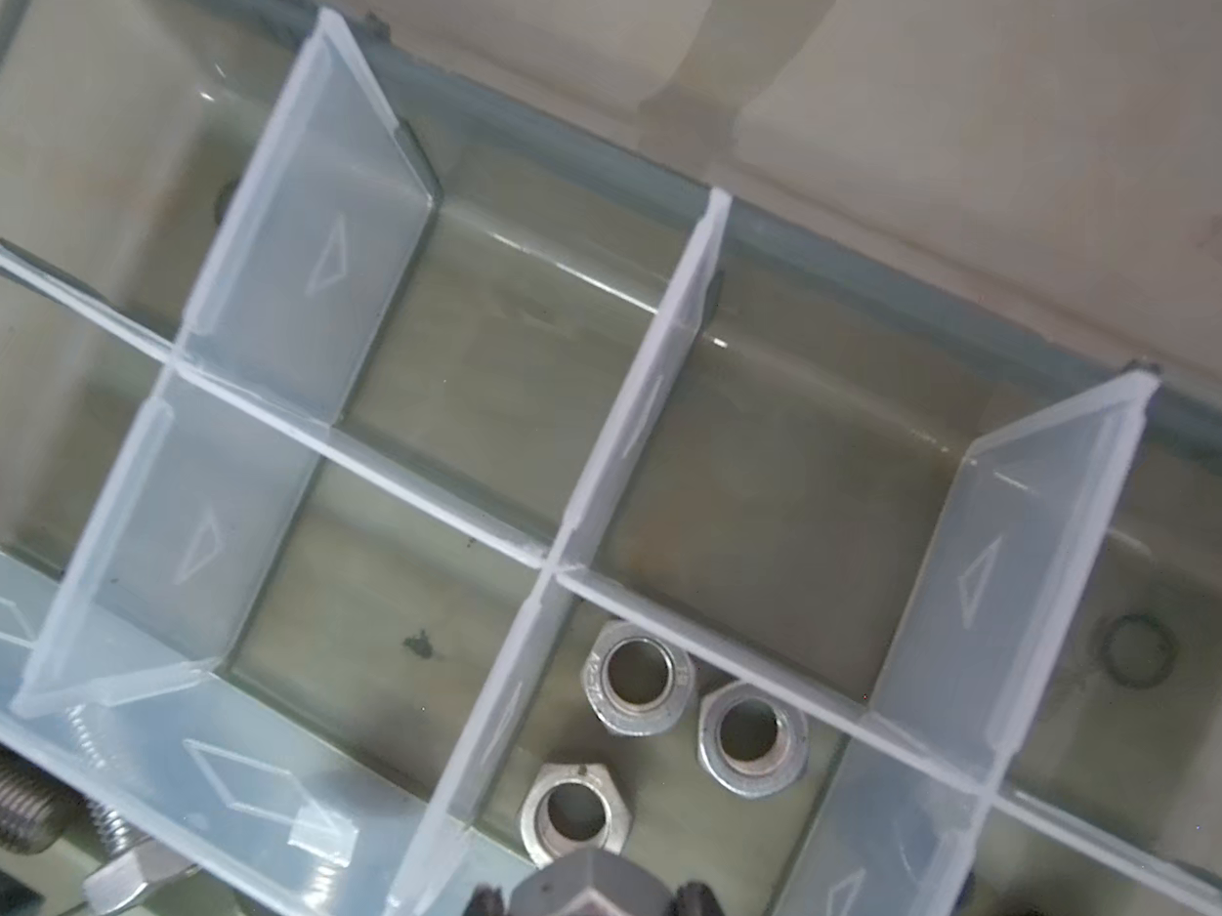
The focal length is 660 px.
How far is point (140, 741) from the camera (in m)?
0.123
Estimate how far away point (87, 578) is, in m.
0.113
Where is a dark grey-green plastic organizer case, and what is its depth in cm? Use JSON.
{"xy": [178, 708], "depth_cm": 14.1}
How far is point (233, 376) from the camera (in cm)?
12.5
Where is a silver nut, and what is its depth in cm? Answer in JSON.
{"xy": [640, 671], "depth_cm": 15.6}
